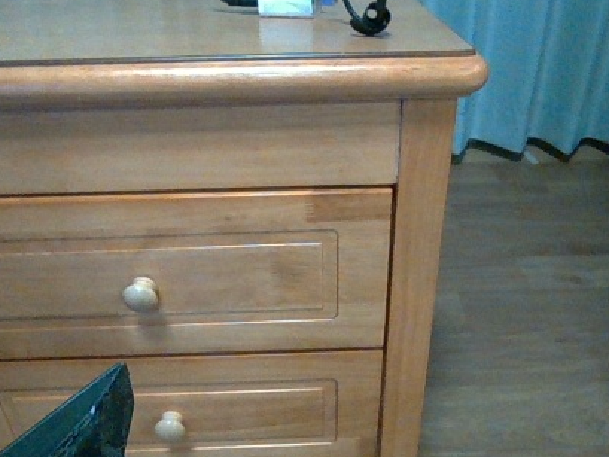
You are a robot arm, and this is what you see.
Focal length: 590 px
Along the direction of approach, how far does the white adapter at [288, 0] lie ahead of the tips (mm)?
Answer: about 438 mm
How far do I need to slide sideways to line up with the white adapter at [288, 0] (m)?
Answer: 0.033 m left
